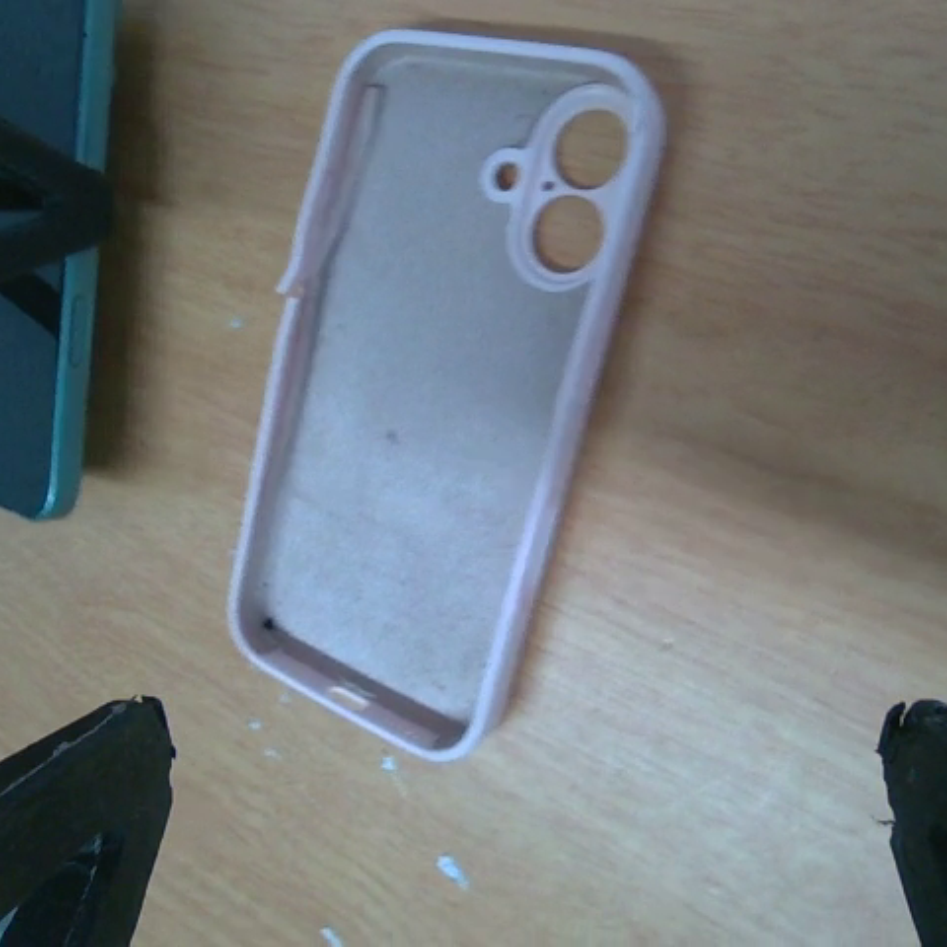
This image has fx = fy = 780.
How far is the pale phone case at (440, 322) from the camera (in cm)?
17.7
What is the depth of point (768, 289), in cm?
14.8
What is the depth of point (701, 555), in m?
0.157
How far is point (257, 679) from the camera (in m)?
0.207
